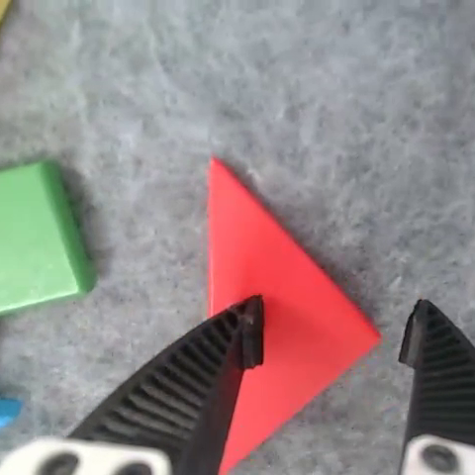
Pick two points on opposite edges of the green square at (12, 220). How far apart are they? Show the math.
Physical size ≈ 3.4 cm
Endpoints: (1, 171), (31, 304)
Size in the image = √((31 - 1)² + (304 - 171)²) = 136 px
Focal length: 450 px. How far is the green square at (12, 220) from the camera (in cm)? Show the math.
Depth = focal length × physical size / size in the image = 450 × 3.4 / 136 = 11.2 cm
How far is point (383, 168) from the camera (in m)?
0.117
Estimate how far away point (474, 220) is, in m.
0.122
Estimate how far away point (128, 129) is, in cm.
11.2
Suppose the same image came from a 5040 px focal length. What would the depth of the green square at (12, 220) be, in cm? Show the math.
Depth = focal length × physical size / size in the image = 5040 × 3.4 / 136 = 126.0 cm
